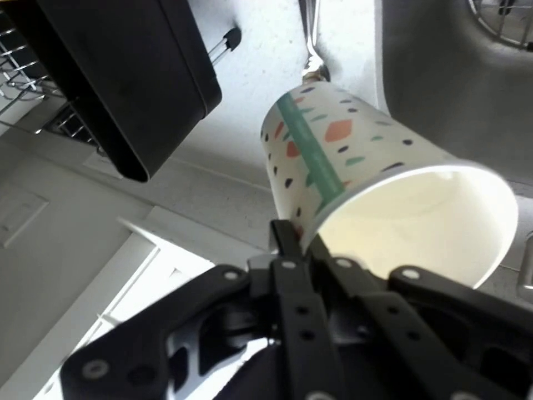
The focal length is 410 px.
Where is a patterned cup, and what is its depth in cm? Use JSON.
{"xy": [404, 206], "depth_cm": 19.6}
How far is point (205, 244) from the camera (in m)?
0.637
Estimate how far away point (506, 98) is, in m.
0.480
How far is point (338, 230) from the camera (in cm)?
21.3
